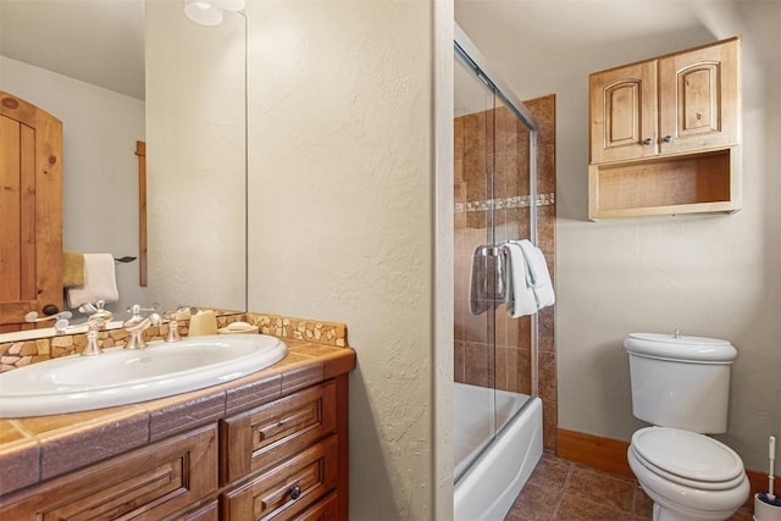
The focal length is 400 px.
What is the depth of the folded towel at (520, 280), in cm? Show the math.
Endpoints: (506, 243), (524, 316)
True span ≈ 34.1 cm
Span in pixels = √((524 − 506)² + (316 − 243)²) = 75 px
Depth = focal length × true span ÷ span in pixels = 400 × 34.1 ÷ 75 = 181.9 cm
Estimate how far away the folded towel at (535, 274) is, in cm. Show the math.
Endpoints: (526, 239), (547, 307)
True span ≈ 35.0 cm
Span in pixels = √((547 − 526)² + (307 − 239)²) = 71 px
Depth = focal length × true span ÷ span in pixels = 400 × 35.0 ÷ 71 = 197.2 cm
